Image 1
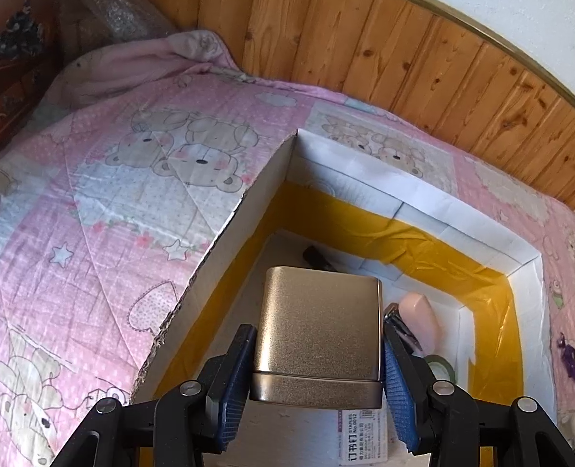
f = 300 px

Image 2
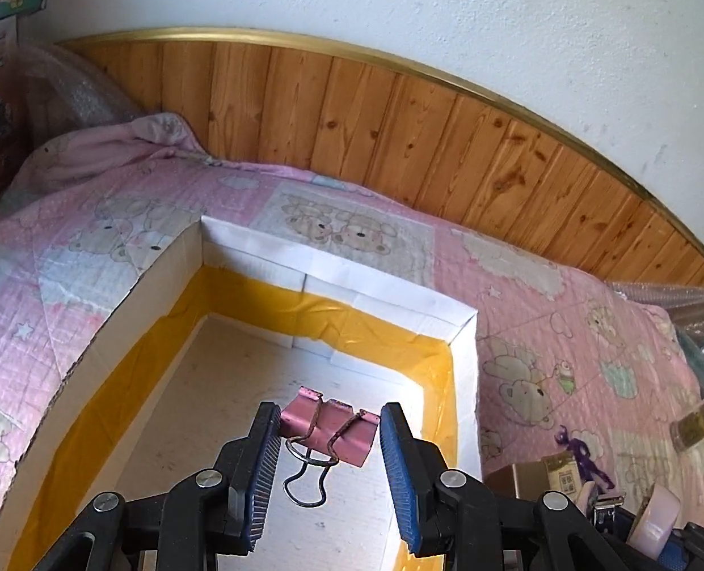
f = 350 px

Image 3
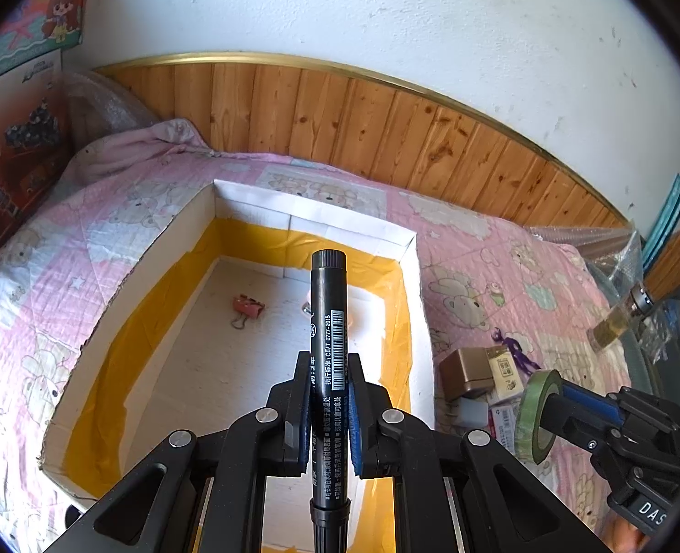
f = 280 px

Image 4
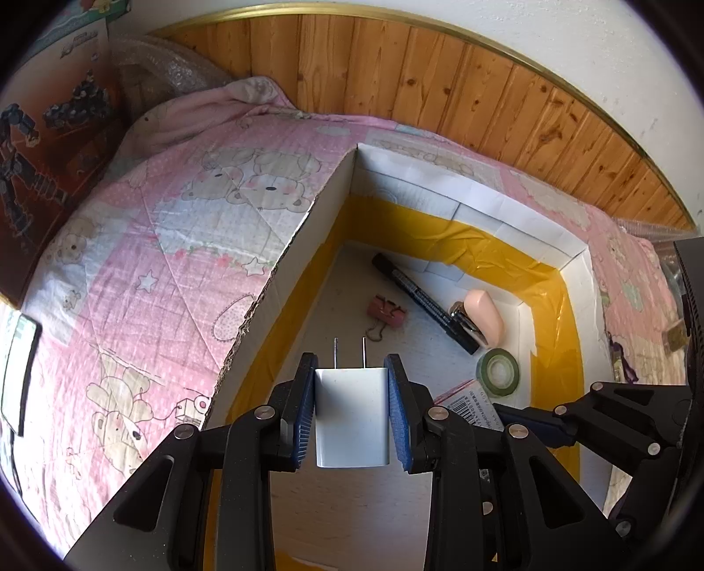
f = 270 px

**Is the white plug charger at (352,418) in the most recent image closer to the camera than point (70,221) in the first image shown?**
yes

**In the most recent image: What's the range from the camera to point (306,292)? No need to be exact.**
0.20 m

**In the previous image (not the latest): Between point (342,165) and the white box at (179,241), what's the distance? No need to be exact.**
0.44 m

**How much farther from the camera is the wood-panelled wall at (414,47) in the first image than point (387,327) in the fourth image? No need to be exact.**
0.13 m

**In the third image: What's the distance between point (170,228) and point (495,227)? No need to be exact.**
0.68 m

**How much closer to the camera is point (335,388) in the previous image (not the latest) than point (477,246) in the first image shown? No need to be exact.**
0.11 m

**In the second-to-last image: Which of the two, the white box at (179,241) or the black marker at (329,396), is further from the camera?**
the white box

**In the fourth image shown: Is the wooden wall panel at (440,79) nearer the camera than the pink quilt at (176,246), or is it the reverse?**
the pink quilt

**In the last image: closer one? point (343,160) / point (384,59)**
point (343,160)

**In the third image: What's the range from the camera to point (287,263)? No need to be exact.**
0.34 m

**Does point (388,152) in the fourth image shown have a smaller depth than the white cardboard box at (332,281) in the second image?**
yes

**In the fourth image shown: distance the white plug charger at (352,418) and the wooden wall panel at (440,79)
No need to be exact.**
0.51 m

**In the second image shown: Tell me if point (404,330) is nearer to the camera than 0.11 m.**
no

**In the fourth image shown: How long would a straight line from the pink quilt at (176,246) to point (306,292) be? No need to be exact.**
0.19 m

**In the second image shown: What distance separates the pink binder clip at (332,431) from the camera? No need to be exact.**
0.11 m

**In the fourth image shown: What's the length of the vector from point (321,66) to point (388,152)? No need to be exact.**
0.35 m

